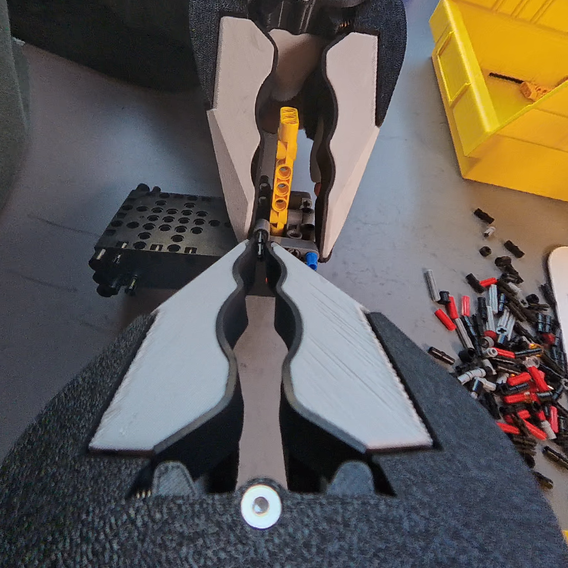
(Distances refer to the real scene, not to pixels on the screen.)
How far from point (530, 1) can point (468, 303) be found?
332mm

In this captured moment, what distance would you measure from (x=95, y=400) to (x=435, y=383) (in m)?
0.072

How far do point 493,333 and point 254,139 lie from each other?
8.03 inches

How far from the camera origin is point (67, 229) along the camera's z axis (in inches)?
7.97

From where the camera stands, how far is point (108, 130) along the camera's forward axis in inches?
9.55

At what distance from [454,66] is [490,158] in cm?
9.8

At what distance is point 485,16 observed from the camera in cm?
37.0

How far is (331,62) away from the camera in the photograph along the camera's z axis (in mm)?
158

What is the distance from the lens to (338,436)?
0.067 m

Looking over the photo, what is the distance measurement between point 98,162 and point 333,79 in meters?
0.164

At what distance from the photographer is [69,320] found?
0.181 m

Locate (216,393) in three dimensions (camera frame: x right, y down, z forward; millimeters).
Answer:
(-15, 23, 73)

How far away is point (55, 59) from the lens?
258mm

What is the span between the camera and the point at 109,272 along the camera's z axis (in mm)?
160

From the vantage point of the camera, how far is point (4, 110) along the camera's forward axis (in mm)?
192

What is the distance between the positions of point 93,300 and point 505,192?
13.61 inches

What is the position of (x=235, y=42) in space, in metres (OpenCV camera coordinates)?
(-0.022, -0.105, 0.151)

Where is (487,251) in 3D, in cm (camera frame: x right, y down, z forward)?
(15.5, -2.5, 28.1)
